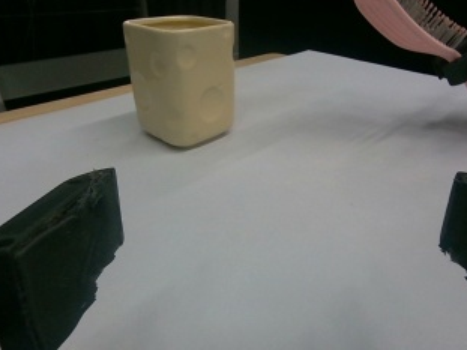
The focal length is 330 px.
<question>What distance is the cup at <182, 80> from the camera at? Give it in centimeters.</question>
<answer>Approximately 27.8 cm.</answer>
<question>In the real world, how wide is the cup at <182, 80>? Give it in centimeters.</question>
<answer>Maybe 9.8 cm.</answer>
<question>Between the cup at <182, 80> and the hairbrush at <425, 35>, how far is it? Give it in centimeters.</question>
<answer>Looks like 23.0 cm.</answer>
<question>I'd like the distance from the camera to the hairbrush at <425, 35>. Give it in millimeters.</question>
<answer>304 mm.</answer>
